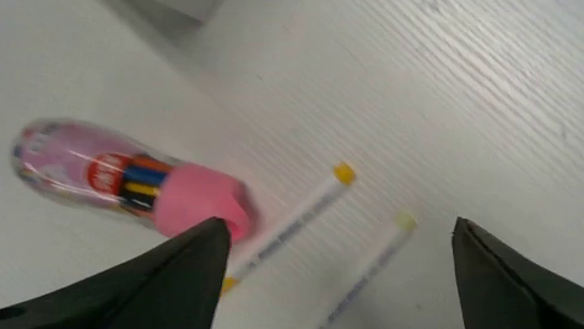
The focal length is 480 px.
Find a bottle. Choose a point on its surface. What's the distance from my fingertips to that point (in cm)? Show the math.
Where the fingertips would meet: pixel (339, 230), depth ~ 14.9 cm
Bottle: pixel (77, 162), depth ~ 25.3 cm
Ahead = object depth - fingertip depth = 25.3 - 14.9 = 10.4 cm
Right of the fingertips ~ -14.4 cm
Down from the fingertips ~ -2.4 cm
Total distance = sqrt(ahead**2 + right**2 + down**2) = sqrt(10.4**2 + (-14.4)**2 + (-2.4)**2) = 17.9 cm
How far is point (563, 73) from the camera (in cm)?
23.1
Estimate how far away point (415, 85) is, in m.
0.250
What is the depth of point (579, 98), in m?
0.230
